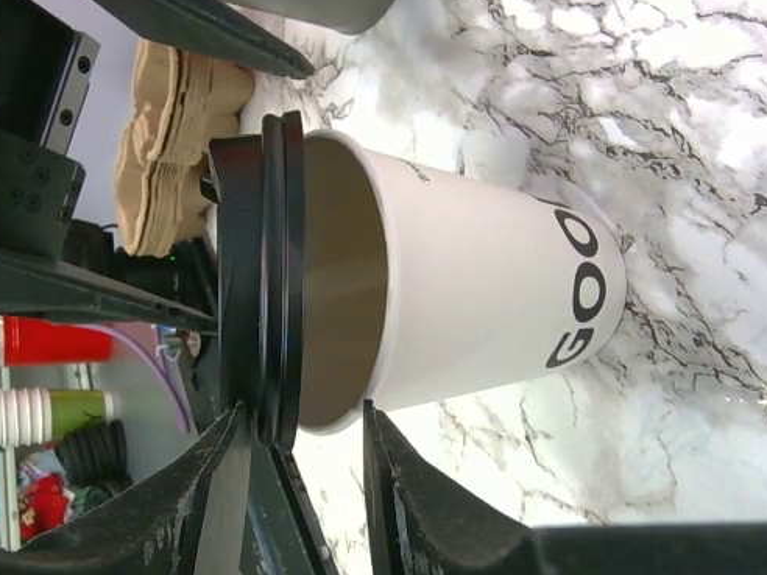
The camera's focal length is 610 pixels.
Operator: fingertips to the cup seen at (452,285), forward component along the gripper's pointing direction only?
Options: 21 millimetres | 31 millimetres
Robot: 31 millimetres
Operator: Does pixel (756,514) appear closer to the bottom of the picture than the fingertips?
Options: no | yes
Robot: yes
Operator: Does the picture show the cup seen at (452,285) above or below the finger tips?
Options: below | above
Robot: above
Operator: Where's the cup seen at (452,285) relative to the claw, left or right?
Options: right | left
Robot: right
